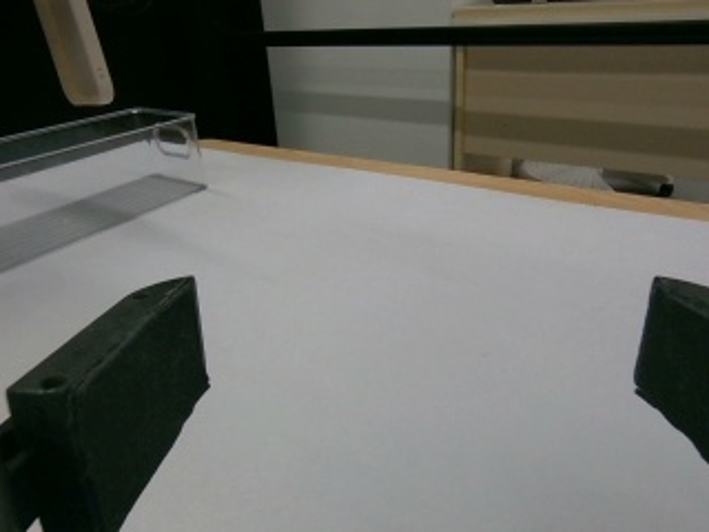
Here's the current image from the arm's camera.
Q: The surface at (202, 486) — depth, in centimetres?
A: Approximately 19 centimetres
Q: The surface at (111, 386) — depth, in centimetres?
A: Approximately 7 centimetres
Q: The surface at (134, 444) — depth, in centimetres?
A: Approximately 7 centimetres
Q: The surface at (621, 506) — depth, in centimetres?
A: Approximately 17 centimetres
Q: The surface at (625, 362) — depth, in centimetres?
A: Approximately 23 centimetres
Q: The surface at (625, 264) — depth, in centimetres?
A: Approximately 31 centimetres
